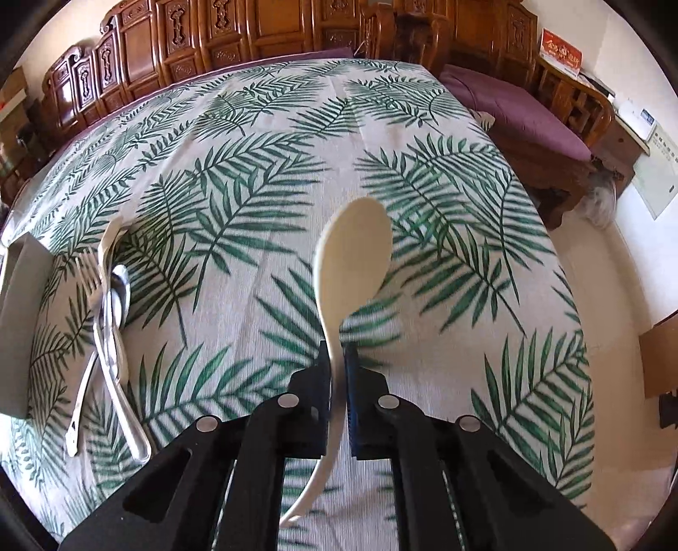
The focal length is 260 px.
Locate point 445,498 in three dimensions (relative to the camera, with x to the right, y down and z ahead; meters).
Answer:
(0.024, 0.048, 0.040)

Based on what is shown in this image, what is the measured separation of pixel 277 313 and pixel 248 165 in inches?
5.56

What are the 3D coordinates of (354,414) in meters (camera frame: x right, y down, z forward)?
(0.005, 0.041, 0.076)

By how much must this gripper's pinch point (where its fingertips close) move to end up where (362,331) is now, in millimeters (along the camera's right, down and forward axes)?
(12, -12, 7)

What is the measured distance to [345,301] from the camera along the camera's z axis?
12.1cm

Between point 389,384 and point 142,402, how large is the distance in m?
0.148

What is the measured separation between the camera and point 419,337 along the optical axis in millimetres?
134

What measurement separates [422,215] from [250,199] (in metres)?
0.126

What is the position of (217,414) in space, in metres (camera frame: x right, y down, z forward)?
(-0.063, 0.068, 0.116)

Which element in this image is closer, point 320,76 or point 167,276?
point 167,276

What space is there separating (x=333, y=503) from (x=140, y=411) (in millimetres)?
123

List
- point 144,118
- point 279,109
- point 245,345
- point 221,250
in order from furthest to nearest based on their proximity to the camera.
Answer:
point 144,118, point 279,109, point 221,250, point 245,345

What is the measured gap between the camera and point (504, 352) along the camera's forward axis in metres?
0.128

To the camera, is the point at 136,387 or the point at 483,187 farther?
the point at 483,187

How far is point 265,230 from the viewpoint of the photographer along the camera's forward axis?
16.7cm

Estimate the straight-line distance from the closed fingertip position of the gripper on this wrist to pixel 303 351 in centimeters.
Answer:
1.9

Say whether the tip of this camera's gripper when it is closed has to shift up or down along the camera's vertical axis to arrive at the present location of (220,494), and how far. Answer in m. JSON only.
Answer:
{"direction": "down", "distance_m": 0.020}

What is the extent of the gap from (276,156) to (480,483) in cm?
24.6

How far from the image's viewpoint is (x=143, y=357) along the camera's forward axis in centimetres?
12.8

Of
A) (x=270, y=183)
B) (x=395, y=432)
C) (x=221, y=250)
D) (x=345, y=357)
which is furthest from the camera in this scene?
(x=270, y=183)

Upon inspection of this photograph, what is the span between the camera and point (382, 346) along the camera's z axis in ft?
0.435

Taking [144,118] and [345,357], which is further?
[144,118]

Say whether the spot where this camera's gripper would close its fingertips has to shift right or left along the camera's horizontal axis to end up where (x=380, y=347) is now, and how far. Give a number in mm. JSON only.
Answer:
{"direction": "right", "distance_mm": 21}

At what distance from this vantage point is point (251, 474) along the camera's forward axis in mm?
48

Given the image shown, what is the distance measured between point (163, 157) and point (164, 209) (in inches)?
4.14

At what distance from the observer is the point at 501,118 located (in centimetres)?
46.9

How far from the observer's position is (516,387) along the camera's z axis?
118 mm
